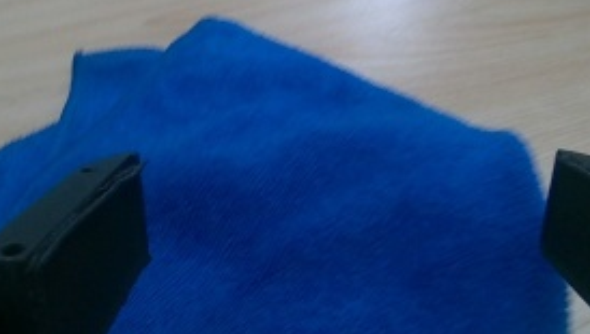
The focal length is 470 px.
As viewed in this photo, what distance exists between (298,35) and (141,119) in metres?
0.088

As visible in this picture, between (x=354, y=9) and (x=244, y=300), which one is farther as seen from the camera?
(x=354, y=9)

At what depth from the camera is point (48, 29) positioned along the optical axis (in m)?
0.222

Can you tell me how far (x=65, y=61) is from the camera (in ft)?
0.684

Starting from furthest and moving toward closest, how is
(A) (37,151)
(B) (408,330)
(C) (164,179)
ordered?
(A) (37,151) → (C) (164,179) → (B) (408,330)

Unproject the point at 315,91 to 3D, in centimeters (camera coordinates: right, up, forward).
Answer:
(0.8, 2.9, 18.0)

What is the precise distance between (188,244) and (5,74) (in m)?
0.132

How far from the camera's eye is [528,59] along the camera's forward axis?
213 millimetres

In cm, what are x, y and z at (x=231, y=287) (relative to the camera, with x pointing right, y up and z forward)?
(-1.8, -3.3, 13.1)

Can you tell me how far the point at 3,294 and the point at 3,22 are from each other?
0.213 m

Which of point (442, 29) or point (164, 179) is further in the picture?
point (442, 29)

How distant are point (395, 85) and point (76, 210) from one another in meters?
0.156

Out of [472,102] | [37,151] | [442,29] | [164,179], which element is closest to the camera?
[164,179]

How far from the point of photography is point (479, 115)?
19.3 centimetres

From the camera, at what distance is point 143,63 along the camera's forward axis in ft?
0.641

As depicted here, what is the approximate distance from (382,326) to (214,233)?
0.055m

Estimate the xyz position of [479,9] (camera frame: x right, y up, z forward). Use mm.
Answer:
(94, 80, 235)

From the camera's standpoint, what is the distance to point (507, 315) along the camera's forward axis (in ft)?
0.426

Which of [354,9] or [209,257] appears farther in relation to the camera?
[354,9]

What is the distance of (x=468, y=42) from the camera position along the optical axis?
22.0 cm

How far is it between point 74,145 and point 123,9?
92 mm

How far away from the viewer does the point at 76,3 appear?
0.767 feet

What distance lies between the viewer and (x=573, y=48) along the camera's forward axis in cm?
21.9
